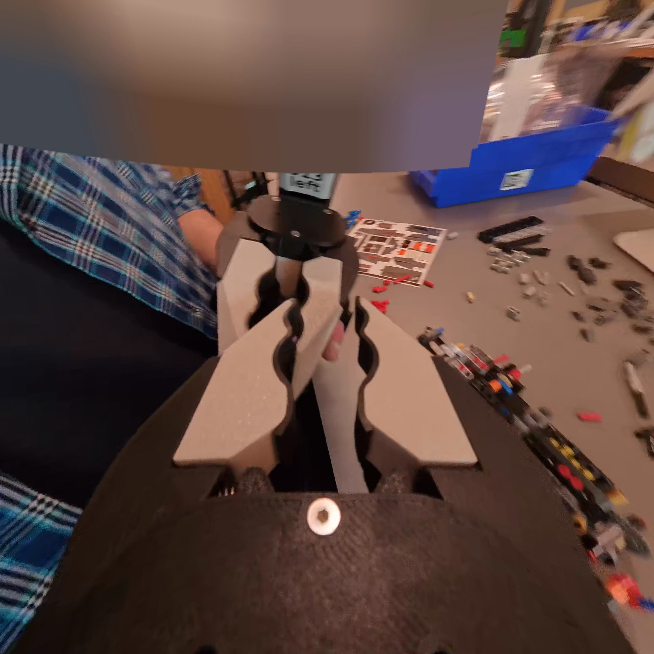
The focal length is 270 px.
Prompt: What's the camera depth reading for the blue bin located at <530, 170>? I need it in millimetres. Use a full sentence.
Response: The distance from the camera to the blue bin located at <530, 170> comes out to 473 millimeters.

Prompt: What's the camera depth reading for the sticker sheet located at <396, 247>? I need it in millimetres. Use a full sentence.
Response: The camera sees the sticker sheet located at <396, 247> at a depth of 445 millimeters.

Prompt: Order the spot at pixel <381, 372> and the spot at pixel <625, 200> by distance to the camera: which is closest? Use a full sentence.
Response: Of the spot at pixel <381, 372> and the spot at pixel <625, 200>, the lower depth value goes to the spot at pixel <381, 372>.

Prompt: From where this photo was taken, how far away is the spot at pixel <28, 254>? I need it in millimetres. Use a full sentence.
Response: Measured from the camera, the spot at pixel <28, 254> is 138 millimeters away.

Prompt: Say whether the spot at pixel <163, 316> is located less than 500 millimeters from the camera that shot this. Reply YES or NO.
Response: YES

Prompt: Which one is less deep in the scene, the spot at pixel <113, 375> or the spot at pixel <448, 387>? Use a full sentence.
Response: From the camera's viewpoint, the closer of the spot at pixel <113, 375> and the spot at pixel <448, 387> is the spot at pixel <448, 387>.

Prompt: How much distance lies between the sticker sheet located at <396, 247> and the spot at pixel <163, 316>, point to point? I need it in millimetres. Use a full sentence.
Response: The distance from the sticker sheet located at <396, 247> to the spot at pixel <163, 316> is 359 millimeters.

